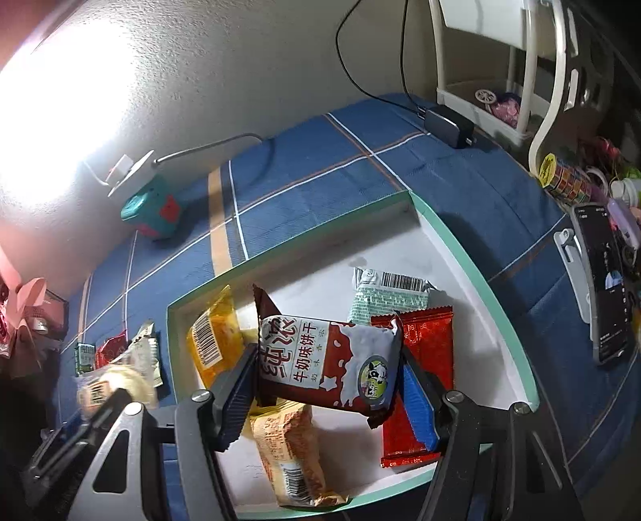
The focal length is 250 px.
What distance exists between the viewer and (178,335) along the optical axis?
0.234 metres

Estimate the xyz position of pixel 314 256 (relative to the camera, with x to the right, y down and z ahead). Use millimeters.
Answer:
(-10, -26, 247)

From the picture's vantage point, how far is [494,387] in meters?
0.155

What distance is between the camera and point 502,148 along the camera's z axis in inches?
10.20

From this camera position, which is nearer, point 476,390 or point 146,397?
point 146,397

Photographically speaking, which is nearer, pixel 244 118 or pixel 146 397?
pixel 146 397

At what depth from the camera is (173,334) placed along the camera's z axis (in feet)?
0.750

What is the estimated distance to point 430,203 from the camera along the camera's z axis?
24.6 centimetres

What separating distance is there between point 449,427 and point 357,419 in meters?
0.133

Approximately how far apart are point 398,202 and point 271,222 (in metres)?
0.149

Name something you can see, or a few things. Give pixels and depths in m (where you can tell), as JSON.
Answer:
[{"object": "red pack", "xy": [425, 361]}, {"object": "yellow pack", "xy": [214, 345], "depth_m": 0.178}, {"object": "tan pack", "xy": [289, 453], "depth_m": 0.138}, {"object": "pale green pack", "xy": [391, 295], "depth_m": 0.183}, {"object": "brown-and-white milk biscuit pack", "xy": [329, 363], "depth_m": 0.101}, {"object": "box", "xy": [470, 267], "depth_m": 0.180}]

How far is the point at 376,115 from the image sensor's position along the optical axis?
34.5 cm

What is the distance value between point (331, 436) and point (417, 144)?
36.7 centimetres

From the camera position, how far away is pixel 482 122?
0.314m

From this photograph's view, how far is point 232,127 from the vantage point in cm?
34.0

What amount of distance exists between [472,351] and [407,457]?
3.99 inches

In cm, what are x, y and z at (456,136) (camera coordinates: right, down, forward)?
(18.1, -19.9, 25.8)

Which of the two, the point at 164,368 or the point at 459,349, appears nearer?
the point at 459,349
